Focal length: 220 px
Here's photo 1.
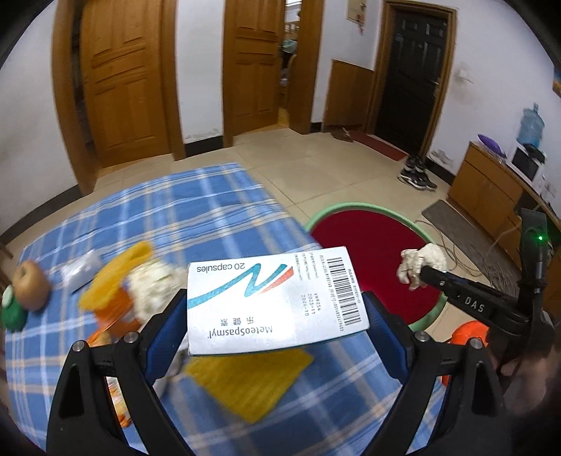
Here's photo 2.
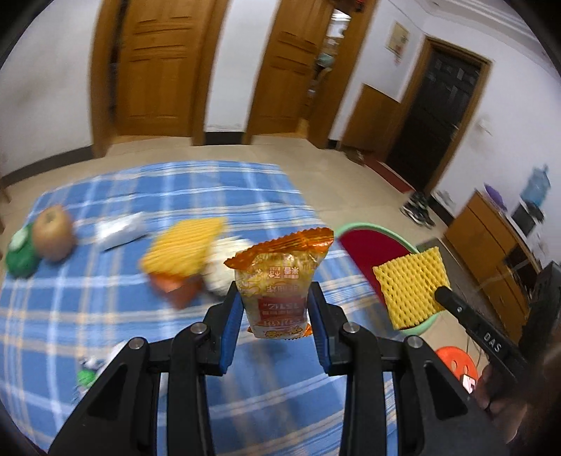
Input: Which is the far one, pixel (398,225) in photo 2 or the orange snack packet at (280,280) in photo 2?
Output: Pixel (398,225) in photo 2.
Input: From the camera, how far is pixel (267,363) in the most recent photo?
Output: About 0.179 m.
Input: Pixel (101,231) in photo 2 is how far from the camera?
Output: Around 0.202 m.
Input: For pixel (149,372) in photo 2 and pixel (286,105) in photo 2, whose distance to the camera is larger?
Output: Pixel (286,105) in photo 2 sits farther back.
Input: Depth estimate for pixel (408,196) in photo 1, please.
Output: 1.434 m, roughly.
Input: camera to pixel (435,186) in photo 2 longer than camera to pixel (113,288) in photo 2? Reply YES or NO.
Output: YES.
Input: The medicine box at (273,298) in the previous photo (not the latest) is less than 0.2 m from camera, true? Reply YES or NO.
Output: YES.
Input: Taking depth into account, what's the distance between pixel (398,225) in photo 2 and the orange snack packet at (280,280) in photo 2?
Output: About 1.722 m apart.
